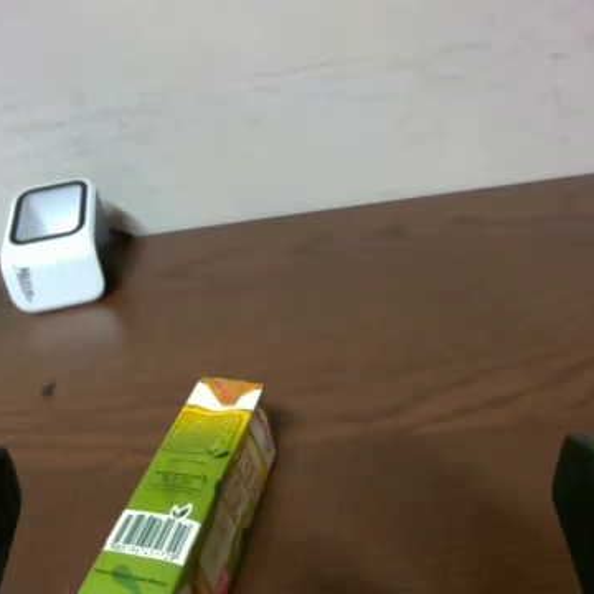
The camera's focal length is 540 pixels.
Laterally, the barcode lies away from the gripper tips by 51 mm left.
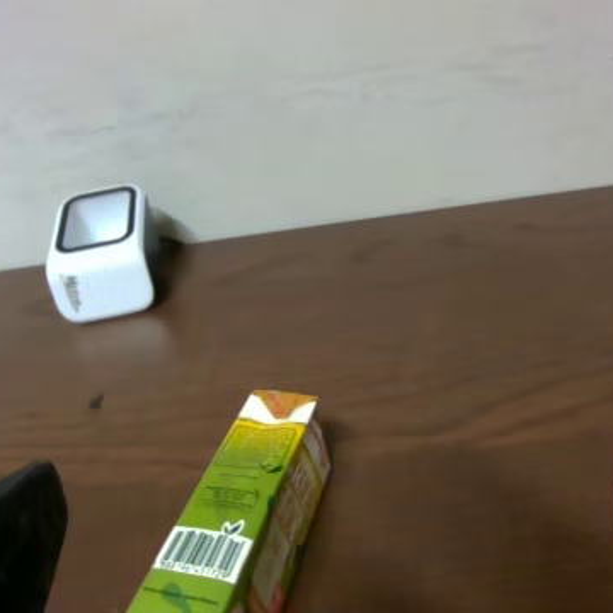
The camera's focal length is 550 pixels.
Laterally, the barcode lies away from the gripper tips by 51 mm left.
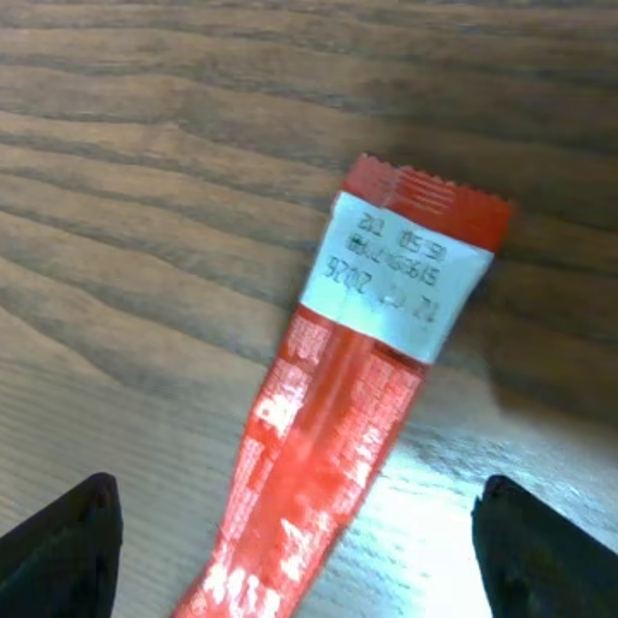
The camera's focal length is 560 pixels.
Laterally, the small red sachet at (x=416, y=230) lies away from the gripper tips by 25 mm right.
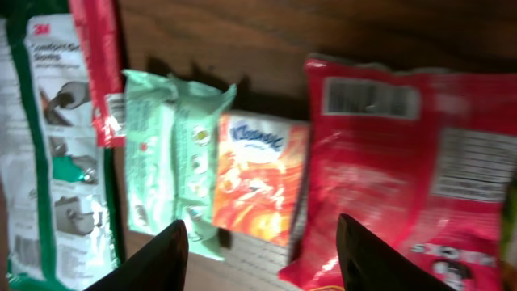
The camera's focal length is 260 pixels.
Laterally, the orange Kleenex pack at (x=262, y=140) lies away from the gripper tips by 4 mm right.
